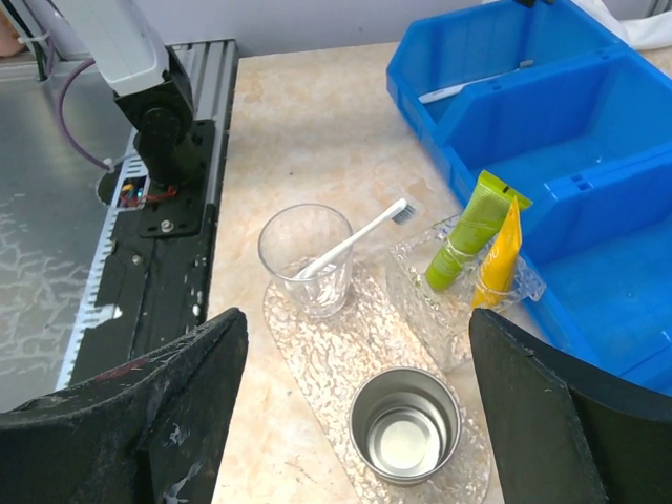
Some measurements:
the spot at pixel [546, 419] or the spot at pixel [436, 264] in front ... The spot at pixel [546, 419].
the spot at pixel [439, 316] depth ... 15.8 inches.
farther of the spot at pixel [2, 380] and the spot at pixel [268, 455] ... The spot at pixel [2, 380].
measured depth of the spot at pixel [288, 348] ... 17.5 inches.
